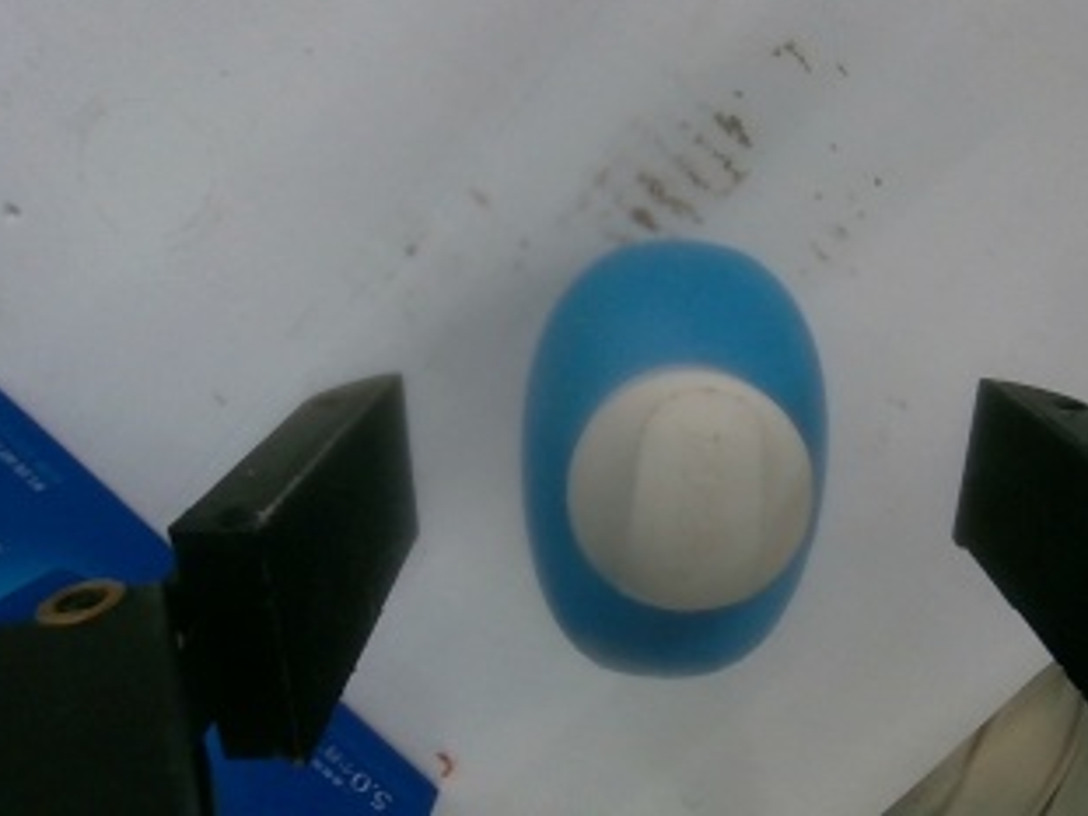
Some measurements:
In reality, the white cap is 0.032 m wide.
